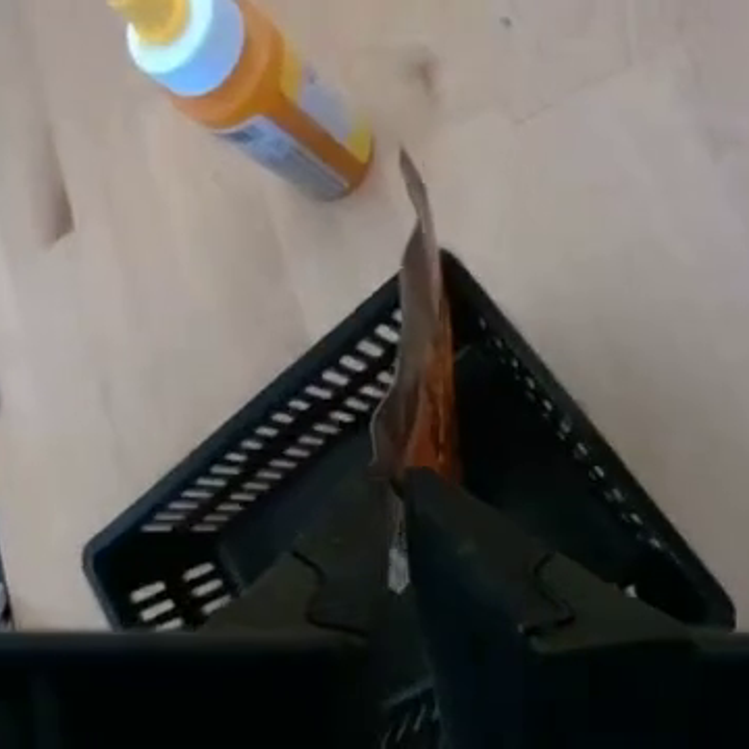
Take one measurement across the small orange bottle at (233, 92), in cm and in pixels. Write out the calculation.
Actual size ≈ 3.2 cm
Edge pixels: (201, 123), (286, 43)
Size in pixels = √((286 − 201)² + (123 − 43)²) = 117 px
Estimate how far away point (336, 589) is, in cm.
6.5
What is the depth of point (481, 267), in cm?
22.4
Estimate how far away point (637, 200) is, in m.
0.204
